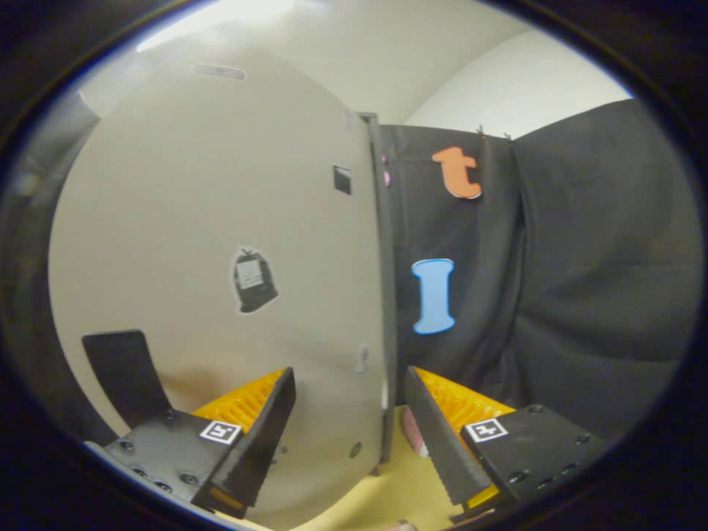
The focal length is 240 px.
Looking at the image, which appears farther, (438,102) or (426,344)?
(438,102)

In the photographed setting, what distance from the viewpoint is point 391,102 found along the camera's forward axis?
5.511 ft

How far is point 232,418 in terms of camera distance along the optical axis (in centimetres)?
7.3

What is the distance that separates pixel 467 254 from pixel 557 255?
1.298 ft

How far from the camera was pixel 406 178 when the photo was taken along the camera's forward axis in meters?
0.87

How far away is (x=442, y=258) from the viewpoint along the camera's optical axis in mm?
861

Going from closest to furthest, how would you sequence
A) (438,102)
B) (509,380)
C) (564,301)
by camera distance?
(564,301) < (509,380) < (438,102)

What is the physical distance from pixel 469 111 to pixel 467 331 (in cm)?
152.3

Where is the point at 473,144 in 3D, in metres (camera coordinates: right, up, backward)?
(0.539, 0.642, -0.871)

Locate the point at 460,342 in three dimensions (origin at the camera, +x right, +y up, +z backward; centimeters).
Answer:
(42.5, -34.9, -85.1)

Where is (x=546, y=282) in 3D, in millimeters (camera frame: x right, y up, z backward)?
(774, -67, -747)

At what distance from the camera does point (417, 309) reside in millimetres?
859

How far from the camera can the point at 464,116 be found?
3.903 ft

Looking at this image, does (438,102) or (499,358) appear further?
(438,102)

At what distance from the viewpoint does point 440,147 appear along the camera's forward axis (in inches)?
34.25

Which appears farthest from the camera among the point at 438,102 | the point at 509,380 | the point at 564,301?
the point at 438,102

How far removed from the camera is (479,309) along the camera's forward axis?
2.775 feet

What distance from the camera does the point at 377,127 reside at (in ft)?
1.27

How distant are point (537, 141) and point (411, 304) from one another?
1051mm

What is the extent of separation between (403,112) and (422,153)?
1520mm

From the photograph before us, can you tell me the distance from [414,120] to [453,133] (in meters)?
1.25

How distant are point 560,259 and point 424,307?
60.5 centimetres
